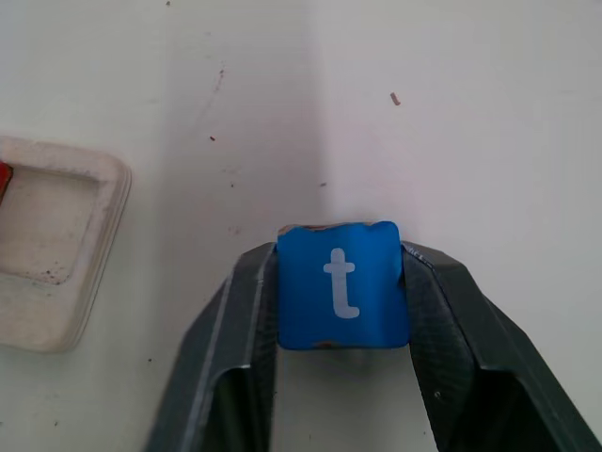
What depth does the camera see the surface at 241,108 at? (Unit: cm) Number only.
12.3
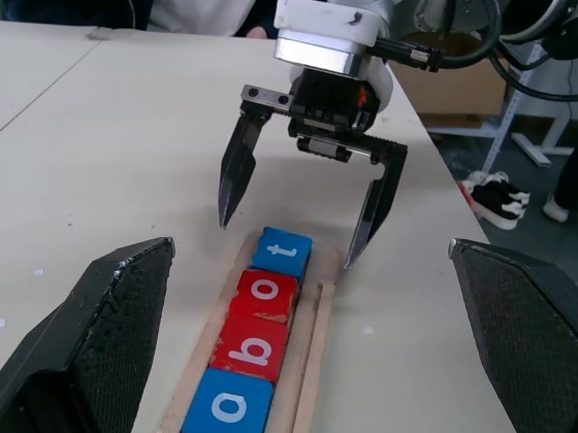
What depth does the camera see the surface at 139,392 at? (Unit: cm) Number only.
7.8
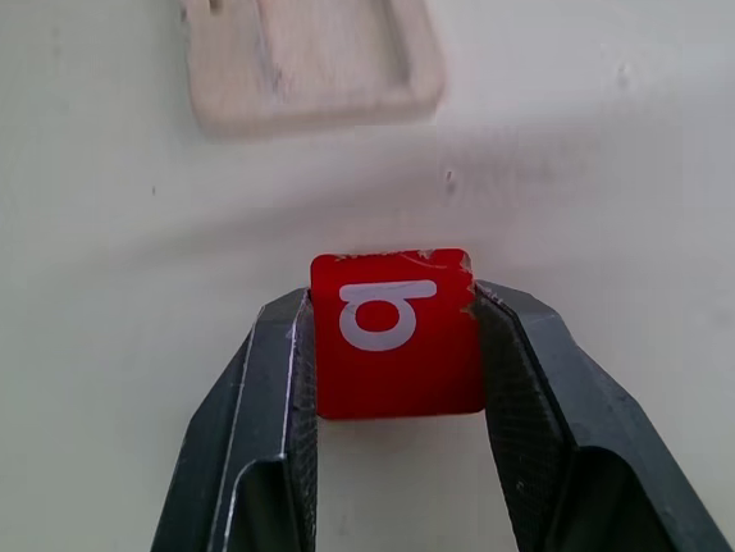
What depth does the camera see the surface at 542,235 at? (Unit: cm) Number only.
11.5
